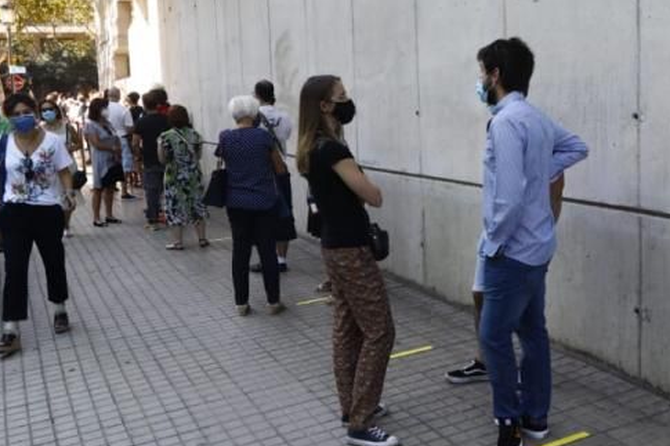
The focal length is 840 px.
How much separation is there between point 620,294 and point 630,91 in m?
1.20

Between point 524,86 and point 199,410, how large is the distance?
267 centimetres

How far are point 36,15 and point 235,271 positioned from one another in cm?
2872

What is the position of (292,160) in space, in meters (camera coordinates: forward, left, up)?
(10.52, 0.46, 0.77)

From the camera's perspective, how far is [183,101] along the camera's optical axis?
1728 centimetres

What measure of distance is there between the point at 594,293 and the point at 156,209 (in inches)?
313

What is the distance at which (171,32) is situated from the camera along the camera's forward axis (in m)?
17.4

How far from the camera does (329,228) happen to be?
4227 mm

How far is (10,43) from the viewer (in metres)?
31.6

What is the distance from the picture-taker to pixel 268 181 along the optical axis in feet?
23.0

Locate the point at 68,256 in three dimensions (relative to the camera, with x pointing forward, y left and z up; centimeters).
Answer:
(1034, 289, -34)

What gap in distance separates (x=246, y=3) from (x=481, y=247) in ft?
28.6

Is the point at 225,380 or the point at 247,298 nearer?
the point at 225,380

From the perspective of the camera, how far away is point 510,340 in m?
3.94

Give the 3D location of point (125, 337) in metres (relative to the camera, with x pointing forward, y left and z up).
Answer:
(6.81, 1.50, -0.84)

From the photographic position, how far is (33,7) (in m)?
32.3

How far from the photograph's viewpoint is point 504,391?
156 inches

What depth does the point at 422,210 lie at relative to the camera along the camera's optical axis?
7.19m

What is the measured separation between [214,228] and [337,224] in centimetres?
770
